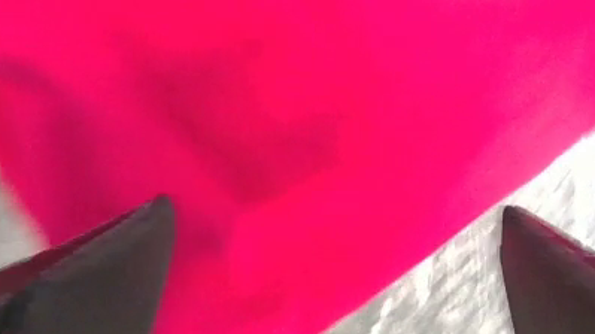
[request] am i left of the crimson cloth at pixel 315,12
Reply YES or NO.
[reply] NO
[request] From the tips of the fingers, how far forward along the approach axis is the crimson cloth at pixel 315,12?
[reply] Approx. 8.9 cm
